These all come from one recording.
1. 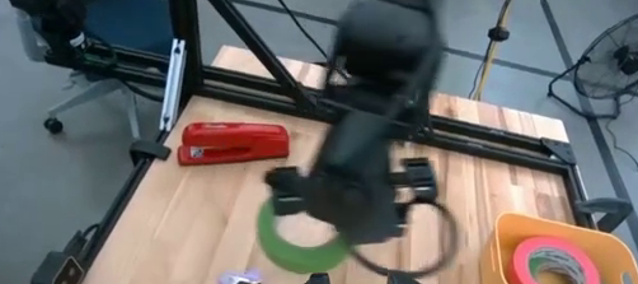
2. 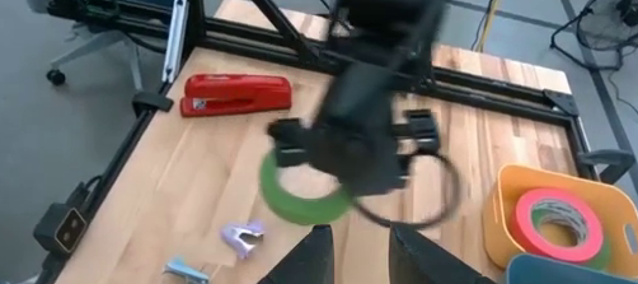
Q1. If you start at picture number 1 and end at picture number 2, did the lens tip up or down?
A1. Down

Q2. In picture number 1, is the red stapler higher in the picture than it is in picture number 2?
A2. No

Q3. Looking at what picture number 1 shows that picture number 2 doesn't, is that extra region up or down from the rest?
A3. Up

